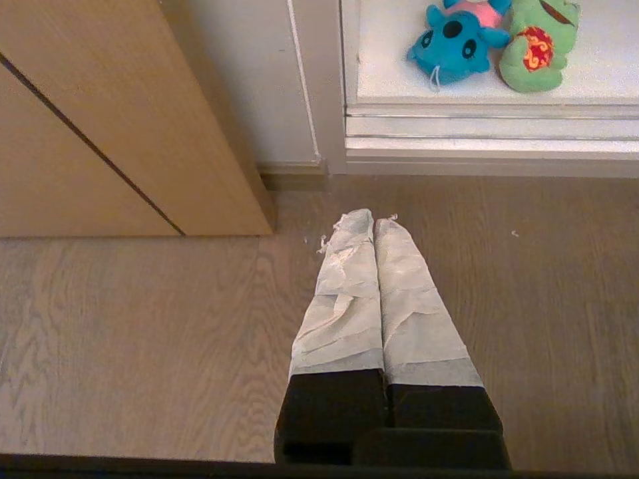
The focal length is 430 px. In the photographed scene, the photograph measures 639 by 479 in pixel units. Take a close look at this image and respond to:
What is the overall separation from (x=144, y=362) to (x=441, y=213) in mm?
582

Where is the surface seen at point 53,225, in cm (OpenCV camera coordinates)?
(-46.0, -2.3, 75.1)

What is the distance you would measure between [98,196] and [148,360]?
0.284 m

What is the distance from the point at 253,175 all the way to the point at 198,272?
249mm

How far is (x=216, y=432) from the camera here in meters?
0.679

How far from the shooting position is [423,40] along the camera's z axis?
761 mm

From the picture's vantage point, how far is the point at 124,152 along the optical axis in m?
0.521

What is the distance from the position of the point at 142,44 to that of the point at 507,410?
2.242 feet

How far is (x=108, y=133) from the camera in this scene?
486mm

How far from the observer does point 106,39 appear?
14.20 inches

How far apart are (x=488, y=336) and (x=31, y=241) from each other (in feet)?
2.788

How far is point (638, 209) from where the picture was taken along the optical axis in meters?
0.769

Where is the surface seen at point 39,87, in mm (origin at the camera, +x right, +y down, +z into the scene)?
(-269, -146, 419)

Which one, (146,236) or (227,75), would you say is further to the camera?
(146,236)

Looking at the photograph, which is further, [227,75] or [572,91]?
[572,91]

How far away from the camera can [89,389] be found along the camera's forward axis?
71.7 cm

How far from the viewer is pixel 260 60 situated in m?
0.545

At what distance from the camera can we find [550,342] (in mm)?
695

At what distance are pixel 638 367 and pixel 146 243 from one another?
2.840 ft

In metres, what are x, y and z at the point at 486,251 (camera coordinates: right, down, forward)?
(0.296, 0.022, 0.760)
